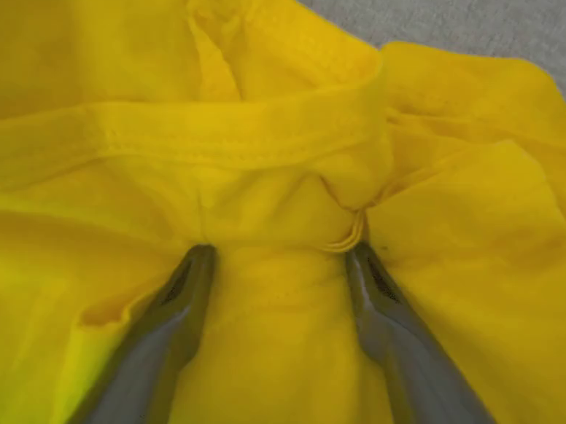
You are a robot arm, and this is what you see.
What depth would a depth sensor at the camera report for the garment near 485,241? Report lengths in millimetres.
94
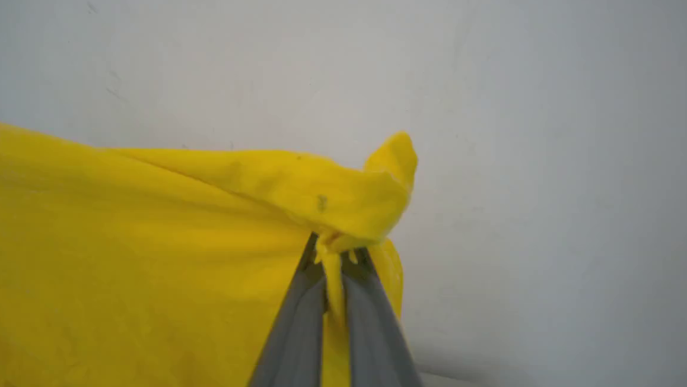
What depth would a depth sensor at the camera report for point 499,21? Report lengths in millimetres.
258
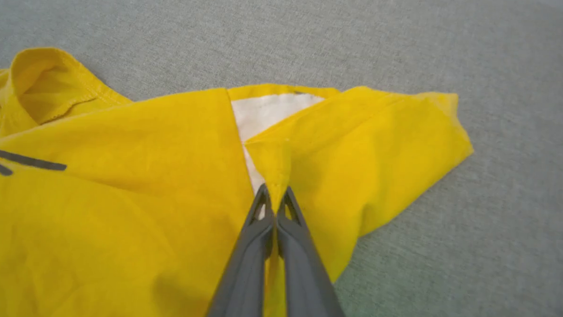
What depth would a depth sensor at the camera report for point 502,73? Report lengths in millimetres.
160
